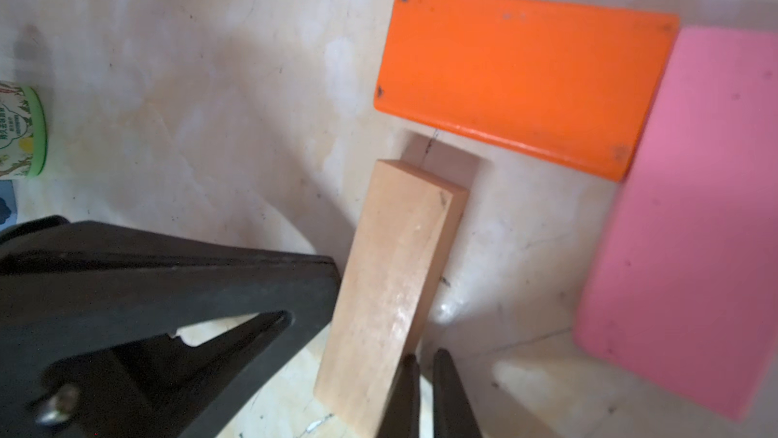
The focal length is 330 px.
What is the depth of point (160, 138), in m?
0.158
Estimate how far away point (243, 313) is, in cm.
8.8
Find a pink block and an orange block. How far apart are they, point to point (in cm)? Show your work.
Pink block: pixel (763, 126), depth ~ 5.2 cm
Orange block: pixel (538, 77), depth ~ 6.6 cm
Difference across the image ~ 3.3 cm
Depth difference = 6.6 - 5.2 = 1.4 cm
Total distance = sqrt(difference across the image**2 + depth difference**2) = sqrt(3.3**2 + 1.4**2) = 3.6 cm
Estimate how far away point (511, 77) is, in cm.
6.9
